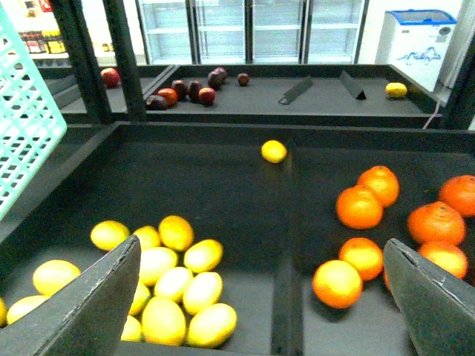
Prompt: To line up the gripper with the lemon located at (157,331), which way, right or left, should the gripper be moved in the camera's view?
Response: left

Prompt: Turning the camera which way, right or left, would succeed in moving the basket located at (32,122) toward the centre of the frame?
Response: left

Prompt: Which way, right or left, should you tell someone standing in front of the camera and facing it to turn so the basket located at (32,122) is straight ahead?
Response: right

Prompt: If you push the lemon located at (157,331) toward the centre of the photo, on which side of it are you, left or right?
Response: left

